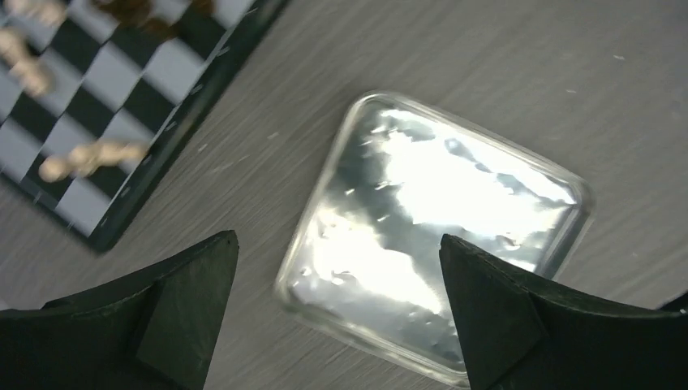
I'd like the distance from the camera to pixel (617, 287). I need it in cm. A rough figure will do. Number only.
26
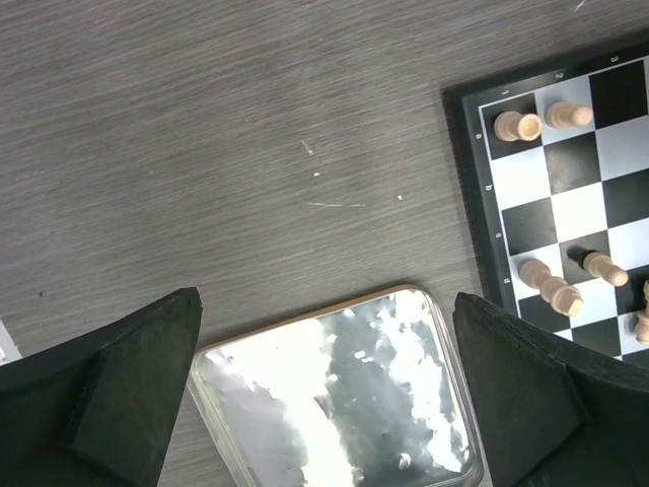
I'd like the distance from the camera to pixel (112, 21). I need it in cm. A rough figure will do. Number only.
26
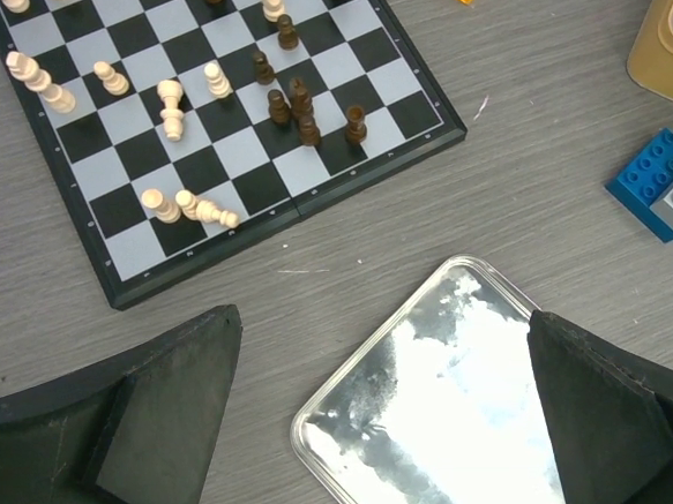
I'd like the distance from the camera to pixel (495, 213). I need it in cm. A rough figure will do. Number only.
37
